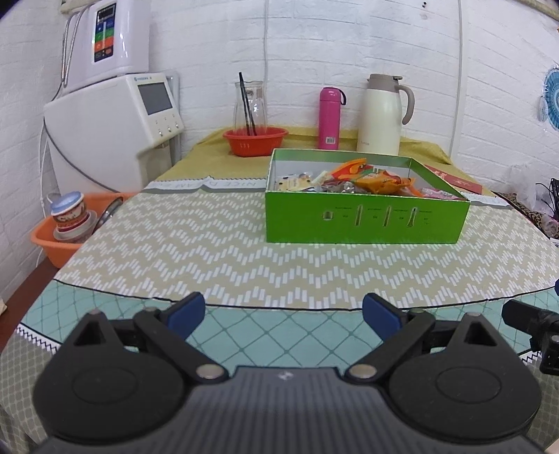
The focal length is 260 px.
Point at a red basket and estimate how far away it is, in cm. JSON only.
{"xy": [243, 145], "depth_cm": 64.9}
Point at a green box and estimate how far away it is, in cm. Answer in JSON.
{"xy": [296, 216], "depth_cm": 30.4}
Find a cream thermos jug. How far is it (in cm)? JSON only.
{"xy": [381, 123], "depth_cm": 65.9}
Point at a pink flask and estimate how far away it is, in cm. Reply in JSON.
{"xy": [332, 98], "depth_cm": 66.9}
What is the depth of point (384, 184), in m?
0.308
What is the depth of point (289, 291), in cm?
25.3
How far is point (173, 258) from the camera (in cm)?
29.3
